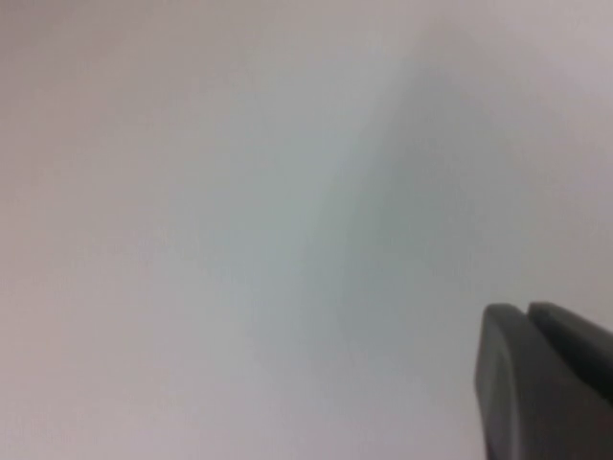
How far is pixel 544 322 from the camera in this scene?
0.330 feet

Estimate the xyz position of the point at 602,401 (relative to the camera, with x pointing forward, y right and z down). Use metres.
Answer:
(0.051, 0.026, 0.014)

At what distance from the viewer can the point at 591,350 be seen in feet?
0.282

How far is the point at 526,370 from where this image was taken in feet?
0.234

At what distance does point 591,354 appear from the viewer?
0.084 metres

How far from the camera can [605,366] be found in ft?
0.254

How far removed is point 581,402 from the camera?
5.1 cm

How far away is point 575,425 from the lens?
0.047m

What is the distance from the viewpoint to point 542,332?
9.4 cm

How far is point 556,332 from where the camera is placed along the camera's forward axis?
0.095 m
